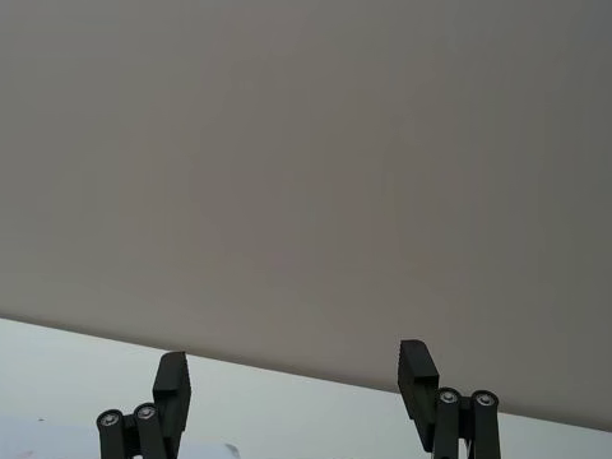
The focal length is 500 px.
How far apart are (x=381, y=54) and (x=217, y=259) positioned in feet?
0.70

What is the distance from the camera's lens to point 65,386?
1.368ft

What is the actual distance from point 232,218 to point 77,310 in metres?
0.21

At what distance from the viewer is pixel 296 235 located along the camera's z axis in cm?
40.5

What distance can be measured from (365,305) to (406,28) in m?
0.21

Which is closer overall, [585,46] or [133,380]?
[585,46]

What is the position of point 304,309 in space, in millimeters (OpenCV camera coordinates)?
(-2, 69, 434)

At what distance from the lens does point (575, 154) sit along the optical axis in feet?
1.10

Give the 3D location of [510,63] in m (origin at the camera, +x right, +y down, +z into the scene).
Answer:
(0.128, -0.104, 0.320)

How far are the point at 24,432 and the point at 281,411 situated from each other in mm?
199

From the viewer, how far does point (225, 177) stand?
1.305 ft

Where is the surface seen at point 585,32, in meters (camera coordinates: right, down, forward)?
(0.165, -0.117, 0.304)

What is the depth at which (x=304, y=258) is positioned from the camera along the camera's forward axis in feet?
1.36

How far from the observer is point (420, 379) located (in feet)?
0.49

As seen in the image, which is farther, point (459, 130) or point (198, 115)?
point (198, 115)

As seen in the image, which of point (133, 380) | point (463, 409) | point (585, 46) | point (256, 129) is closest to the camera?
point (463, 409)

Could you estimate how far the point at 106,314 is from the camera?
1.594 feet

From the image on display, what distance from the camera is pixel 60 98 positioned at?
39.9 cm

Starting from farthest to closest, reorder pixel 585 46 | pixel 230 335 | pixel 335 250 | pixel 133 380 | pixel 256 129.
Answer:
pixel 230 335 → pixel 133 380 → pixel 335 250 → pixel 256 129 → pixel 585 46

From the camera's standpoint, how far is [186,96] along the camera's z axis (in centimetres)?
37.5

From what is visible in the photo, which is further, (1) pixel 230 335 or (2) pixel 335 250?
(1) pixel 230 335

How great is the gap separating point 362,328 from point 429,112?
187mm

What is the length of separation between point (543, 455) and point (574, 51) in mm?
290
